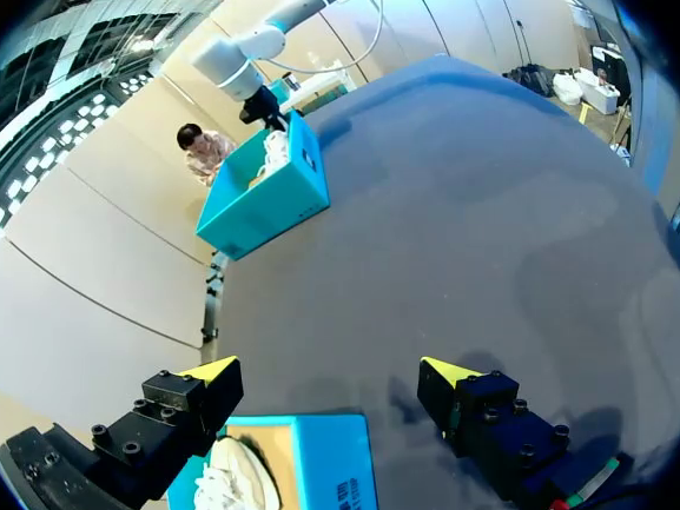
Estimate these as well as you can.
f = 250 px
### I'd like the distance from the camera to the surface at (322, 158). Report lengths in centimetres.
roughly 67.0 centimetres

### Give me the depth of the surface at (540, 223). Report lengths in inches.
roughly 11.1 inches

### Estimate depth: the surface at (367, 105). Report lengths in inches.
roughly 28.9 inches

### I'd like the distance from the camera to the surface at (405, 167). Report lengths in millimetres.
roughly 479 millimetres

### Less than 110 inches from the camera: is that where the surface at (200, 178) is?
yep

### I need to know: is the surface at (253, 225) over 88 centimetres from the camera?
nope

